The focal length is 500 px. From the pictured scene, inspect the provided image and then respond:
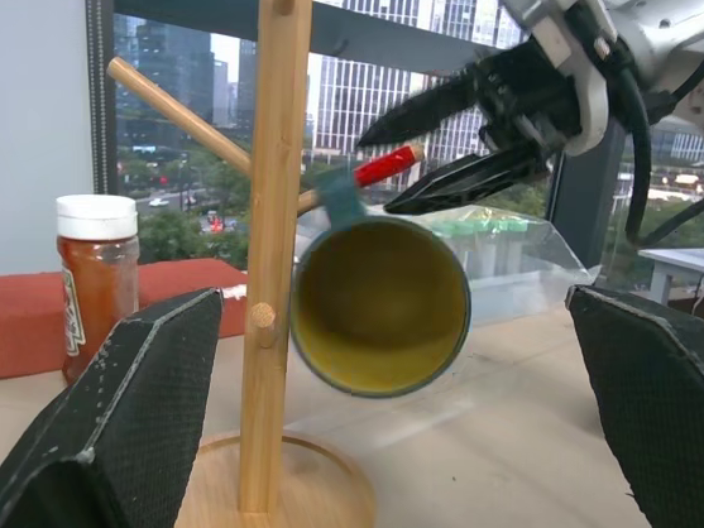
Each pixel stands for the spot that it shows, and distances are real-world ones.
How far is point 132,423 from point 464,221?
53.9 centimetres

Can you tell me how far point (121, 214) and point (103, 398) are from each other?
31.7 cm

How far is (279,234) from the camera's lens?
0.716 ft

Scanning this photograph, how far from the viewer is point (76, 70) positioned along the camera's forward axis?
0.611 metres

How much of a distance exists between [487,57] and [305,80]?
102mm

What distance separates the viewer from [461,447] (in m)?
0.351

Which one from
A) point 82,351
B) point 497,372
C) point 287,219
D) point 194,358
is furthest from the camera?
point 497,372

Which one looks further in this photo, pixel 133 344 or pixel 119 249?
pixel 119 249

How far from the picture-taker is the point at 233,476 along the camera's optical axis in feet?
0.908

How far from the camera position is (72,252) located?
1.095 feet

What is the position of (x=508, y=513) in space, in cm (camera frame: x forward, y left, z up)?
(28.6, -9.2, -14.6)

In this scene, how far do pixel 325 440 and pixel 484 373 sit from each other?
0.626 ft

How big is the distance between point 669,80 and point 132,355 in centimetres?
28.8

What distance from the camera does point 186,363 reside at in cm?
8.0

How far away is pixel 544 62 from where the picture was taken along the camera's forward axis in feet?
0.788

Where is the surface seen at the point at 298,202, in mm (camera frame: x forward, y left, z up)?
(220, 23, 27)

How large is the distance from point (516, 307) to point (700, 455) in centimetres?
60.3

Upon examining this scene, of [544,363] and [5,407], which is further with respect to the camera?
[544,363]

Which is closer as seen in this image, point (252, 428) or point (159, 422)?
point (159, 422)

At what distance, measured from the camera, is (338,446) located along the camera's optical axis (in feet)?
1.118

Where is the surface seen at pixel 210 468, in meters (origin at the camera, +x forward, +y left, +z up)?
(0.280, 0.081, -0.117)

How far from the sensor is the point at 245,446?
0.251 m

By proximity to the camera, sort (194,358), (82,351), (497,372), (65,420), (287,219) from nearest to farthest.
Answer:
1. (65,420)
2. (194,358)
3. (287,219)
4. (82,351)
5. (497,372)
